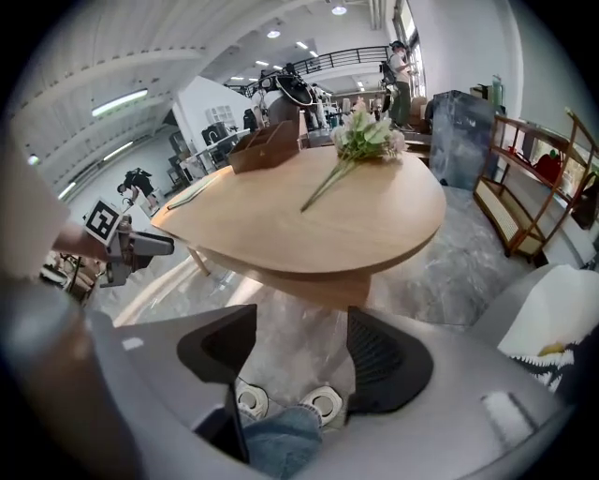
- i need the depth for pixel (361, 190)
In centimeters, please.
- 18 cm
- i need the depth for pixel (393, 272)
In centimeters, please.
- 52 cm
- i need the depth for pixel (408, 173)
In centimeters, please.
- 19 cm
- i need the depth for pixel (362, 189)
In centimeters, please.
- 18 cm
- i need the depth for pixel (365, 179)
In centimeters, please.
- 20 cm
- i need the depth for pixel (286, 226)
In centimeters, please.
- 16 cm
